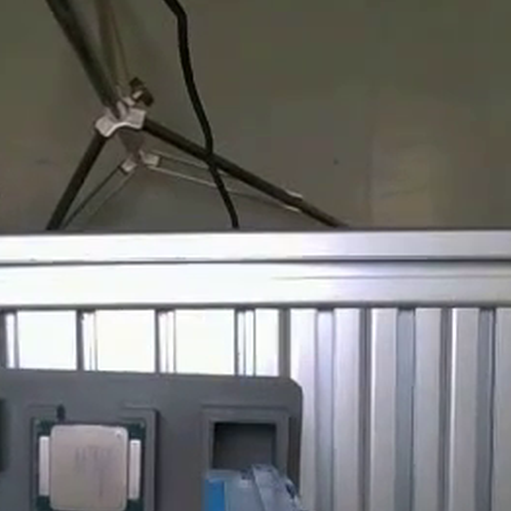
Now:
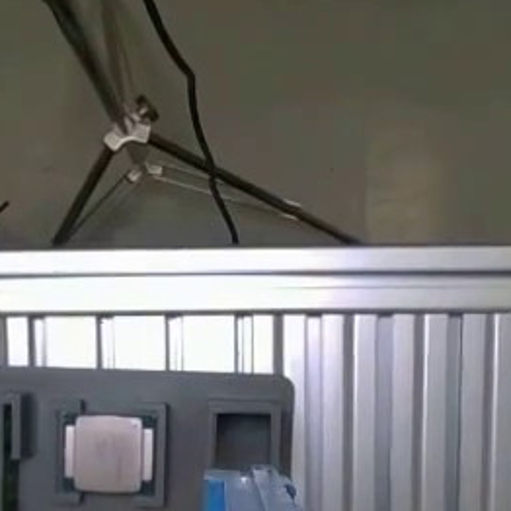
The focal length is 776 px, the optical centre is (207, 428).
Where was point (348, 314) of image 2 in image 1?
[364, 308]
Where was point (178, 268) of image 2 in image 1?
[169, 254]
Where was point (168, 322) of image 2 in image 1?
[158, 317]
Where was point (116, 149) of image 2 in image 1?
[108, 135]
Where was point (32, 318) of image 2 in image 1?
[2, 313]
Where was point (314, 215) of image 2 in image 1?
[318, 207]
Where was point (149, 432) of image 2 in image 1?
[136, 443]
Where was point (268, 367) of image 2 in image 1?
[272, 369]
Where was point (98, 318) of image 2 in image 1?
[78, 313]
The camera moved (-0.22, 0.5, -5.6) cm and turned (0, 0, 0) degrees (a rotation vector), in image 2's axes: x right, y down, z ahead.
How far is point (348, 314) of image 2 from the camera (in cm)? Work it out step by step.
In image 1: (364, 308)
Lens distortion: small
Corrected for the turn = (364, 308) rotated by (0, 0, 0) degrees = (364, 308)
Parallax in x = 364 - 348 = 16 px
Pixels from centre = 364 - 207 = 157 px
Depth = (focal length * move right - pixels from centre * move ahead) / parallax = (776 * (-0.22) - 157 * (-5.6)) / 16 = (-170.72 - (-879.2)) / 16 = 708.48 / 16 = 44.3 cm
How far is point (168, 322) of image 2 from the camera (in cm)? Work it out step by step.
In image 1: (158, 317)
Lens distortion: small
Corrected for the turn = (158, 317) rotated by (0, 0, 0) degrees = (158, 317)
Parallax in x = 158 - 168 = -10 px
Pixels from centre = 158 - 207 = -49 px
Depth = (focal length * move right - pixels from centre * move ahead) / parallax = (776 * (-0.22) - (-49) * (-5.6)) / (-10) = (-170.72 - 274.4) / (-10) = -445.12 / (-10) = 44.5 cm
